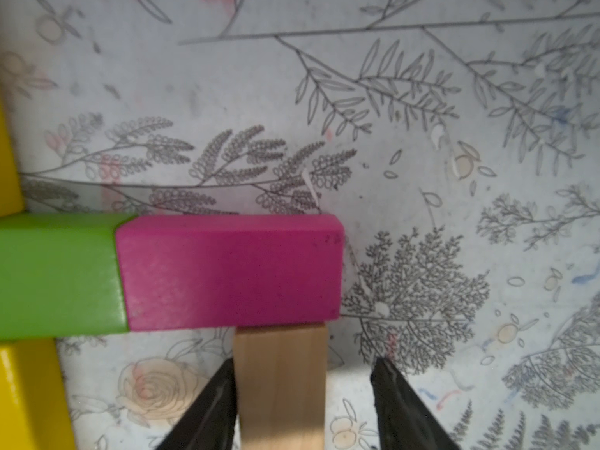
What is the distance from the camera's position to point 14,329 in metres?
0.071

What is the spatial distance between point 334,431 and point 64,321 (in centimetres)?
10.5

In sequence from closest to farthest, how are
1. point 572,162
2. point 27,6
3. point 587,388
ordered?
point 27,6 < point 572,162 < point 587,388

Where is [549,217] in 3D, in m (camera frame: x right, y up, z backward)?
(0.095, 0.003, -0.097)

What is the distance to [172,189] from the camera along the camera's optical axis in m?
0.080

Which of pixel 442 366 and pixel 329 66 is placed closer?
pixel 329 66

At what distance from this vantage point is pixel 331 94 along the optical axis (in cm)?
7.8

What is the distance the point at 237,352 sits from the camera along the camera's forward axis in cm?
8.1

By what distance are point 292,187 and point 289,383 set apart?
59 millimetres

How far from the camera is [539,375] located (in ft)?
0.385

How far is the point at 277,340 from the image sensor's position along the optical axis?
3.19 inches

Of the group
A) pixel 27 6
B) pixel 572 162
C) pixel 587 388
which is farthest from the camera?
pixel 587 388

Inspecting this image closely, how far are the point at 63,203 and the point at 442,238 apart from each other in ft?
0.402

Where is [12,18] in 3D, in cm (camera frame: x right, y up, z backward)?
(-7.1, 4.8, -6.6)

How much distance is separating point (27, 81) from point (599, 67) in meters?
0.172

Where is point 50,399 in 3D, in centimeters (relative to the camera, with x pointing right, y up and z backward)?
(-8.1, -5.3, -8.8)

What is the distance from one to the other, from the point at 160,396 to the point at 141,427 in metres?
0.016

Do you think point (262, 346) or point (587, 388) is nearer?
point (262, 346)

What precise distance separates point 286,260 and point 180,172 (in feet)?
0.132

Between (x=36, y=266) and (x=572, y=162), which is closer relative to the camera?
(x=36, y=266)

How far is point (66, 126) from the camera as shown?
7.3cm

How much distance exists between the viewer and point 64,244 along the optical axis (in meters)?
0.067

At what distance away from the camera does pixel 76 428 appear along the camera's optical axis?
0.321 feet
